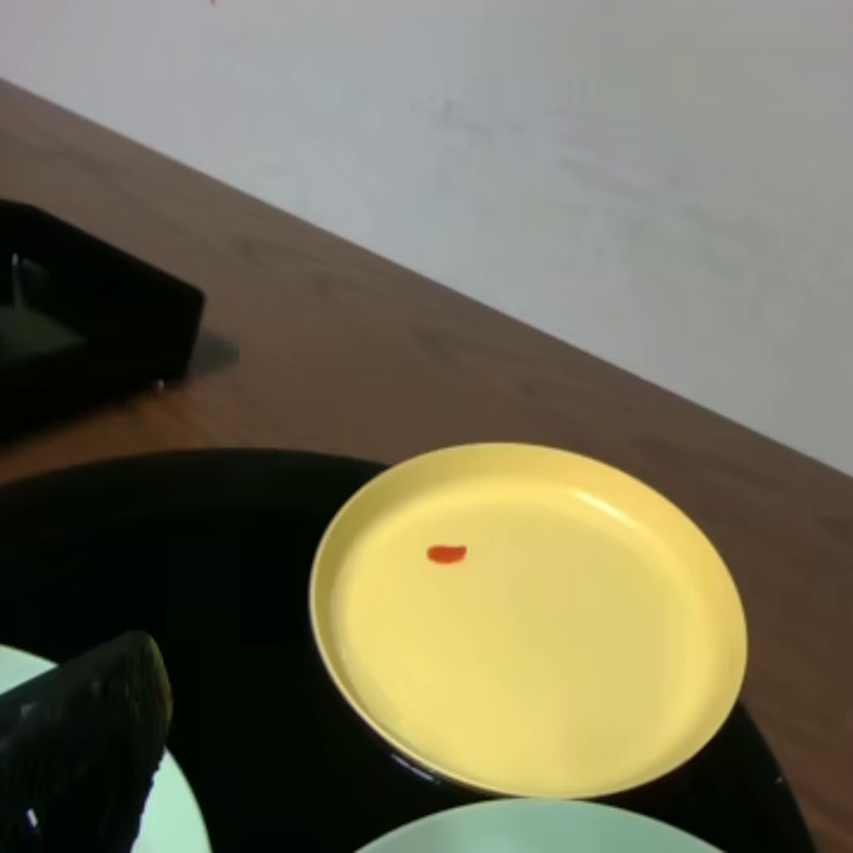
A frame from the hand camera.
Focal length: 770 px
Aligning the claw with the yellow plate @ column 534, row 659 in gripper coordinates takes 0.1in to the left and 5.9in down.
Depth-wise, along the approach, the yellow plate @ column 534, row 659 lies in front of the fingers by 7.0in.
